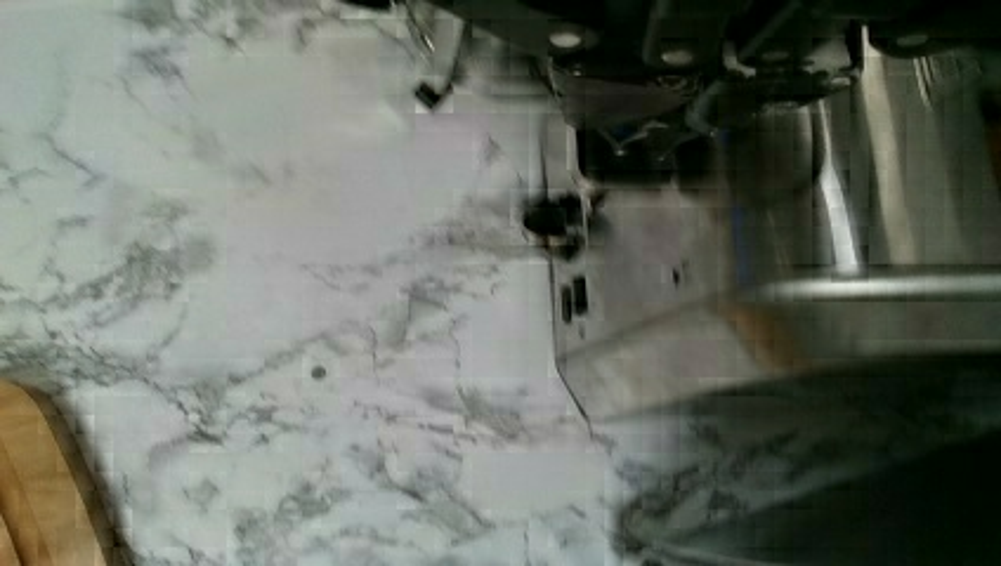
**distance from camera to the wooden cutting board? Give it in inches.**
about 10.3 in

